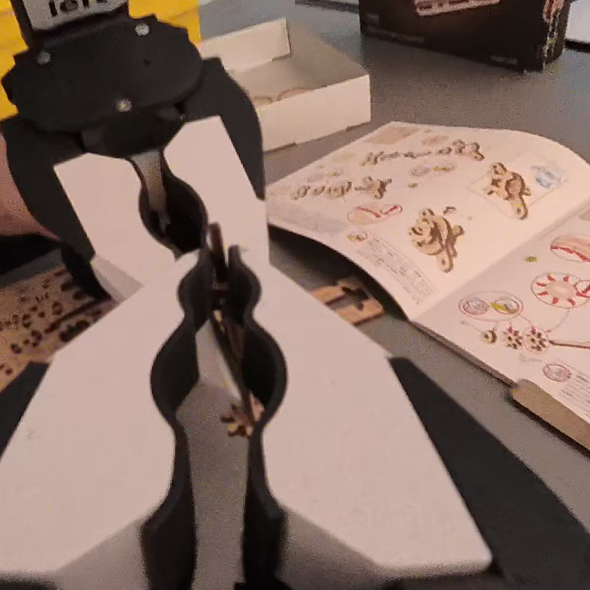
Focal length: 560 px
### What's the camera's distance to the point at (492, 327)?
24.2 centimeters

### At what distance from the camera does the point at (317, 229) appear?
29.1 centimeters

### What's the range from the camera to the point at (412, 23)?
49.7 centimeters

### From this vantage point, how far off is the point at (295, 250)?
30.5 centimeters

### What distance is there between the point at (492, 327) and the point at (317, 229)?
9.7 centimeters

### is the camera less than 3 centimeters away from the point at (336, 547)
No

